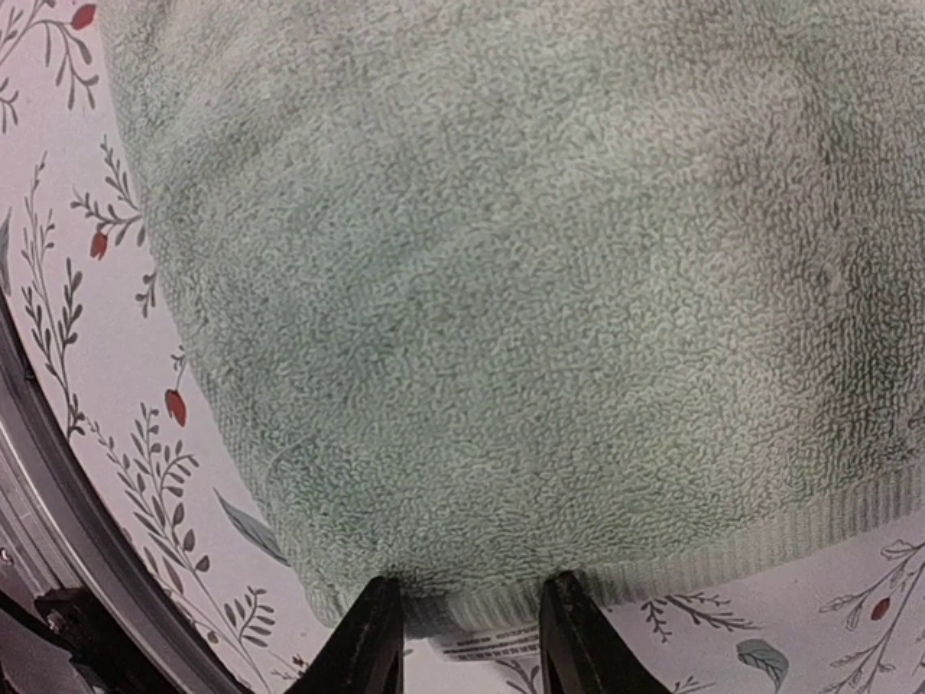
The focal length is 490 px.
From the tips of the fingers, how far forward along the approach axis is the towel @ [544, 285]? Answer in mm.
10 mm
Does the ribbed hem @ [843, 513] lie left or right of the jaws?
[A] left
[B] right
[B]
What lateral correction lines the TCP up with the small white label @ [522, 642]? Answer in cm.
1.2 cm right
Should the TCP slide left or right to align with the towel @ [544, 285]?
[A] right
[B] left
[A]
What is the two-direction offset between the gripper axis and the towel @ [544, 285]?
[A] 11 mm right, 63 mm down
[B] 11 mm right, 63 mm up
[B]
